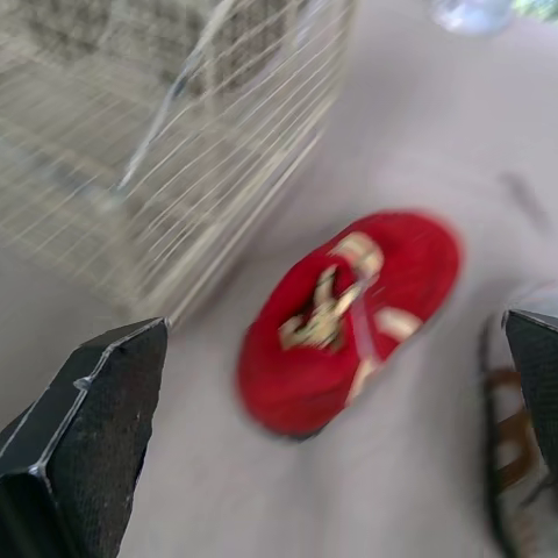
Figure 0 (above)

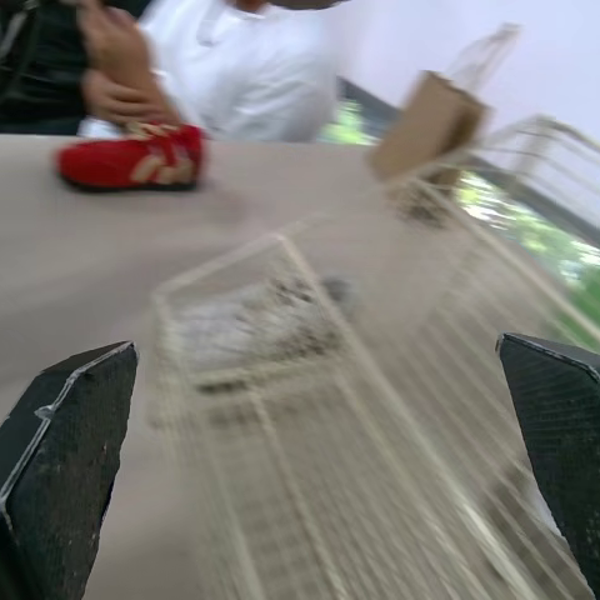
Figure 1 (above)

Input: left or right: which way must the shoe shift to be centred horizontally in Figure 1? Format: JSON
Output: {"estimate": "right"}
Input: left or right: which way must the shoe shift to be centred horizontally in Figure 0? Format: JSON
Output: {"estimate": "left"}
